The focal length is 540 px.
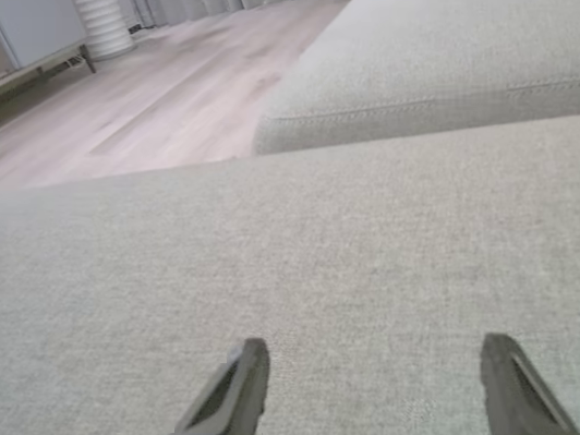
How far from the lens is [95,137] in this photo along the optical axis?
1998mm

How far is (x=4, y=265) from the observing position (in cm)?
30.6

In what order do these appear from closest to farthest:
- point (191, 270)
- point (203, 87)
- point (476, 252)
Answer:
1. point (476, 252)
2. point (191, 270)
3. point (203, 87)

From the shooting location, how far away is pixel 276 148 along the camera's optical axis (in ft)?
1.94

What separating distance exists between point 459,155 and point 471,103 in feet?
0.81

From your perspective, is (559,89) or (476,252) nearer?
(476,252)

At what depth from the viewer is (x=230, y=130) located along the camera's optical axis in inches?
67.08

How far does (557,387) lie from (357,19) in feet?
2.37

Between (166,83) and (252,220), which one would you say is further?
(166,83)

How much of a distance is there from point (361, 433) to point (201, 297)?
10.0 cm

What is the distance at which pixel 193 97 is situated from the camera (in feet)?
7.05

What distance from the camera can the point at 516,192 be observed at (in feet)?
0.74

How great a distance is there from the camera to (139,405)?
174 mm

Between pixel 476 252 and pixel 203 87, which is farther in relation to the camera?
pixel 203 87

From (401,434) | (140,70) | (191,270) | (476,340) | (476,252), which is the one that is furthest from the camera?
(140,70)

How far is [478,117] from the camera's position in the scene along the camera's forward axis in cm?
50.2

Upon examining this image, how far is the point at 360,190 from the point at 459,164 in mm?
52

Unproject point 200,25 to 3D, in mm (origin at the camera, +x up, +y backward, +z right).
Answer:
(1149, -3624, -528)

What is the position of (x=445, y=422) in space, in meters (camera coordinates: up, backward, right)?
(-0.054, -0.132, 0.041)

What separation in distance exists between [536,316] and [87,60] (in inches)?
129.11

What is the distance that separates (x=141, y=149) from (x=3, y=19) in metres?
1.31

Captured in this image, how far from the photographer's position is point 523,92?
48.5 centimetres

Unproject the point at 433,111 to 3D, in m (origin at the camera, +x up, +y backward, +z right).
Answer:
(0.099, -0.517, 0.136)
